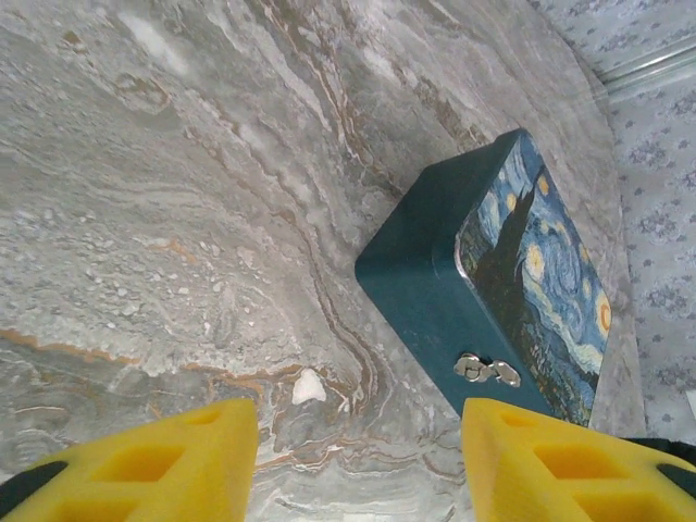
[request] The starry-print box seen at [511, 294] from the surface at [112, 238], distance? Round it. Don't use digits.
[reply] Nineteen centimetres
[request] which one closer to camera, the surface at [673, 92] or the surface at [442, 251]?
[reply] The surface at [442, 251]
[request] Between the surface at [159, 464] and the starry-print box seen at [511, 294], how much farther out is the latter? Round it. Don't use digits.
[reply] Sixteen centimetres
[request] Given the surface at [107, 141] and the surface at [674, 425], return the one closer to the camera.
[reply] The surface at [107, 141]
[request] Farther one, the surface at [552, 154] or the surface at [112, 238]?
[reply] The surface at [552, 154]
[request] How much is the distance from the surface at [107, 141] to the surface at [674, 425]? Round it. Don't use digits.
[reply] Seventy-eight centimetres
